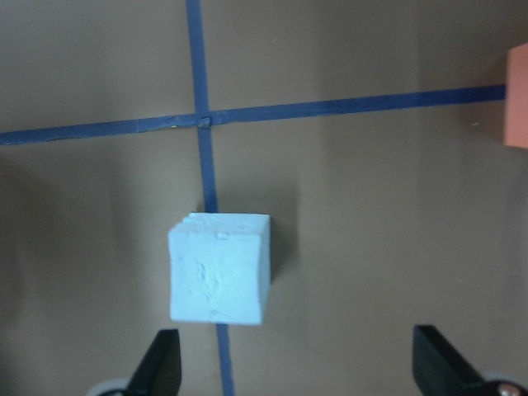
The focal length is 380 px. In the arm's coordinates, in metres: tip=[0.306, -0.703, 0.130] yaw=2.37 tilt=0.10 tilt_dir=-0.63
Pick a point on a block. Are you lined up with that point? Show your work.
Block: pixel (219, 251)
Where the gripper would land: (298, 252)
Offset right in the image ~ -0.046 m
Offset up in the image ~ 0.018 m
Image right, in the arm's axes = (cos(yaw), sin(yaw)) = (cos(2.37), sin(2.37)) = (-0.717, 0.697)
Image up, in the arm's axes = (-sin(yaw), cos(yaw)) = (-0.697, -0.717)
Move = offset right * image right + offset up * image up = -0.046 * (-0.717, 0.697) + 0.018 * (-0.697, -0.717) = (0.020, -0.045) m
Goal = tip + move = (0.306, -0.703) + (0.020, -0.045) = (0.326, -0.748) m
Distance to move = sqrt(0.020**2 + (-0.045)**2) = 0.049 m
Lined up (within 0.02 m)? 0.049 >= 0.02, so no
